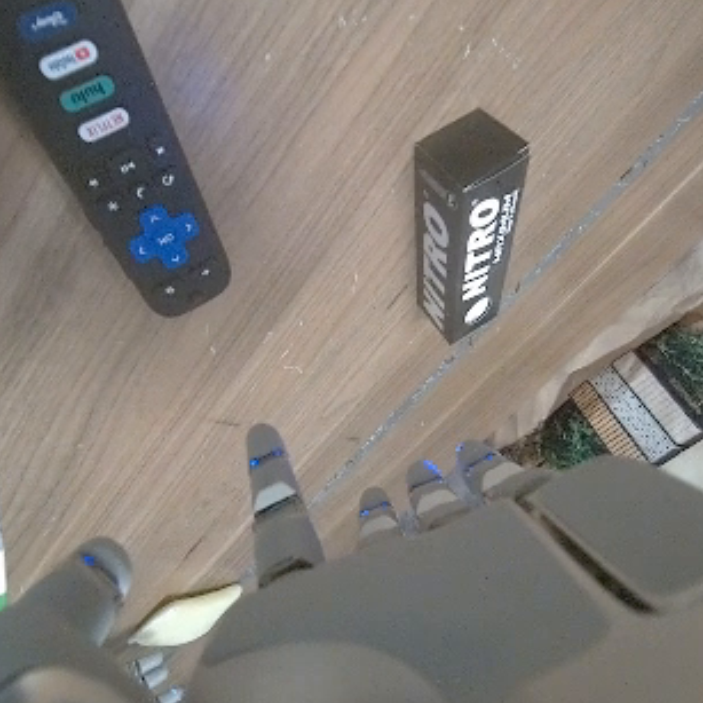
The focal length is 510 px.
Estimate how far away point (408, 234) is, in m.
0.320
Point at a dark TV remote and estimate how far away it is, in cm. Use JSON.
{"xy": [56, 42], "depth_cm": 14.5}
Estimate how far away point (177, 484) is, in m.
0.386
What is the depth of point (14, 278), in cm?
21.0
